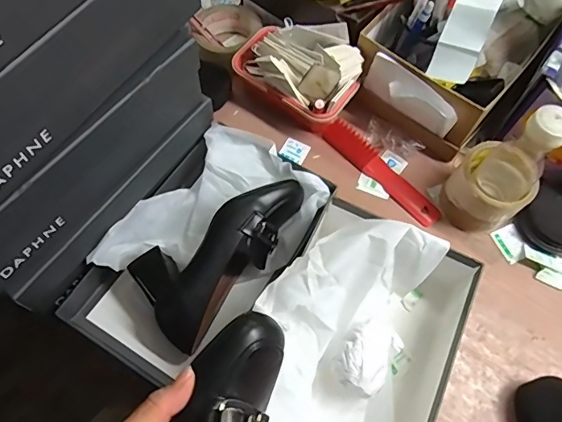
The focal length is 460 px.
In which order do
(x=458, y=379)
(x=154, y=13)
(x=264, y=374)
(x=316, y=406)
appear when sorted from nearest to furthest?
(x=264, y=374) < (x=154, y=13) < (x=316, y=406) < (x=458, y=379)

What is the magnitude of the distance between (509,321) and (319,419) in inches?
10.25

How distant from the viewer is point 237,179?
56.1cm

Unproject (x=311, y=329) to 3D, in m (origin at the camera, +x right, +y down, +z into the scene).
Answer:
(0.029, 0.111, 0.430)

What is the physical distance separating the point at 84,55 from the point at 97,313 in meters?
0.295

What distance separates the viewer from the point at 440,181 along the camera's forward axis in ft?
2.023

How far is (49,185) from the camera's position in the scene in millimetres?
409

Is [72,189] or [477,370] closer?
[72,189]

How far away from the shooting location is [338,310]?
0.442 metres

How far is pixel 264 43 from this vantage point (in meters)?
0.609

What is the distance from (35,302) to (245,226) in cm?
22.7

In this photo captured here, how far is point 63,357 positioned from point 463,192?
3.271 feet

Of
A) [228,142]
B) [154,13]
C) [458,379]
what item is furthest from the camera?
[228,142]

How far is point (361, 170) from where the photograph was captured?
0.622 meters

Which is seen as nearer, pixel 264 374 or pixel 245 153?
pixel 264 374

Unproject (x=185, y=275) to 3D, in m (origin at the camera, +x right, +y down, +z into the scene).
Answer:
(-0.103, 0.069, 0.499)

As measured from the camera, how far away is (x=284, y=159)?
57.5cm

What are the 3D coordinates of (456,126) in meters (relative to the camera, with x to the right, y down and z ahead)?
(0.218, -0.105, 0.570)

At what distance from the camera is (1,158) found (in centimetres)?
34.8

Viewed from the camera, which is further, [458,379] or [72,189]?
[458,379]

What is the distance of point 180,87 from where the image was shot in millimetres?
491

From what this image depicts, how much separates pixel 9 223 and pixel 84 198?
0.081m

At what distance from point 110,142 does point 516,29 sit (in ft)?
1.922
